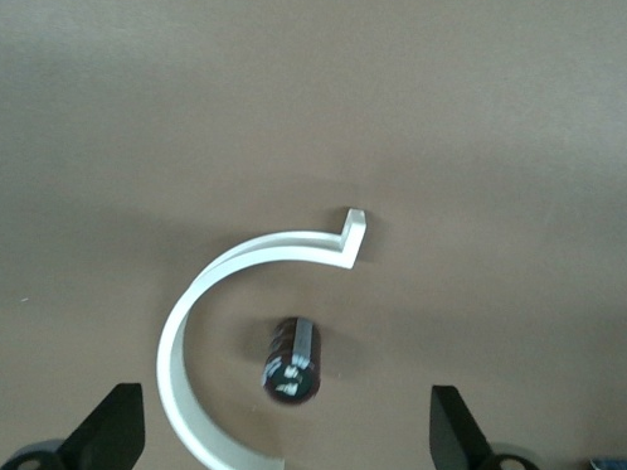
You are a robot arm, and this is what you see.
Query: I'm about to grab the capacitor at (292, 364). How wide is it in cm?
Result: 2.6
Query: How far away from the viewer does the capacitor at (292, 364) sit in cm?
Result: 24.4
